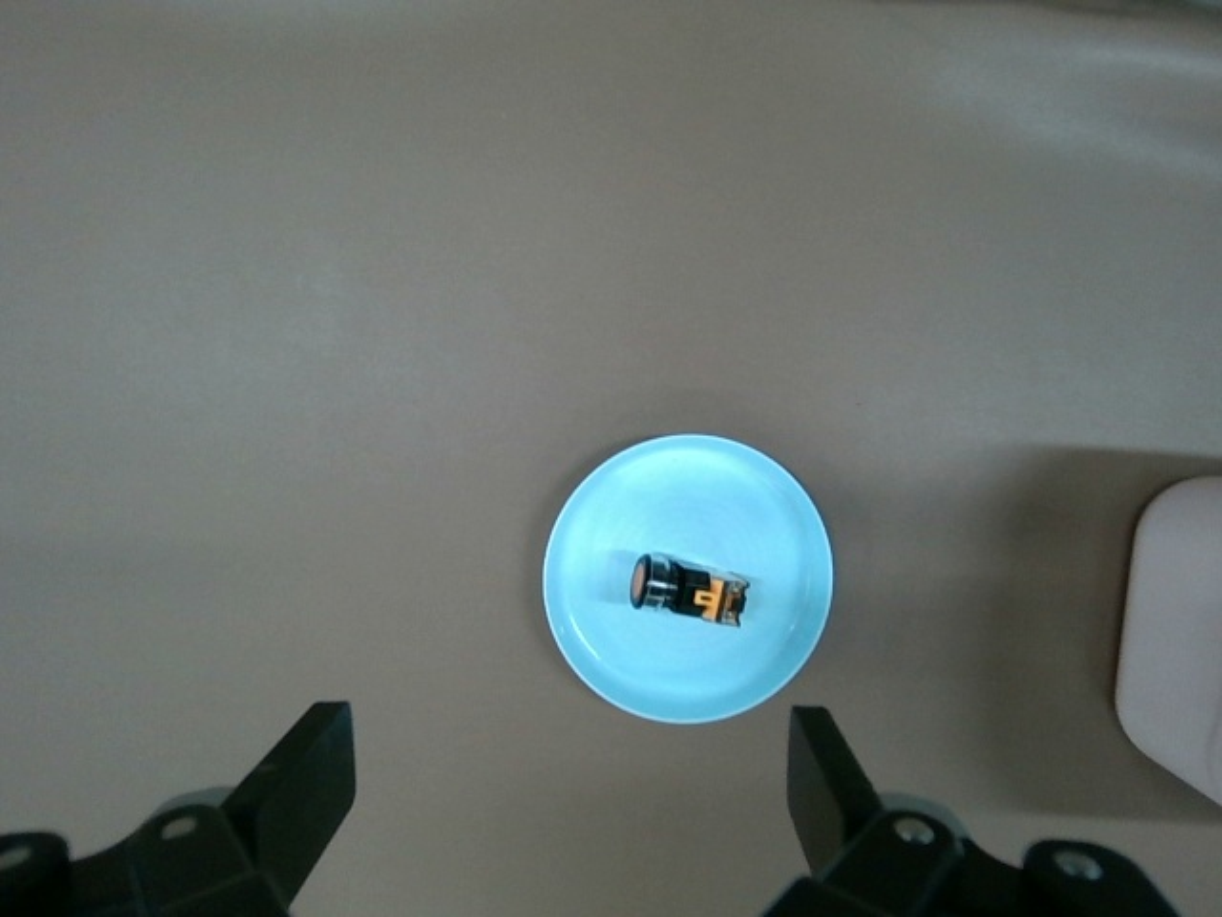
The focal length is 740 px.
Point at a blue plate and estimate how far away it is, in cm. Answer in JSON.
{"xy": [707, 501], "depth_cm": 48.2}
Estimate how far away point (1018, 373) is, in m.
0.494
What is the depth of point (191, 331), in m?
0.459
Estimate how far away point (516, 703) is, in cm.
48.7
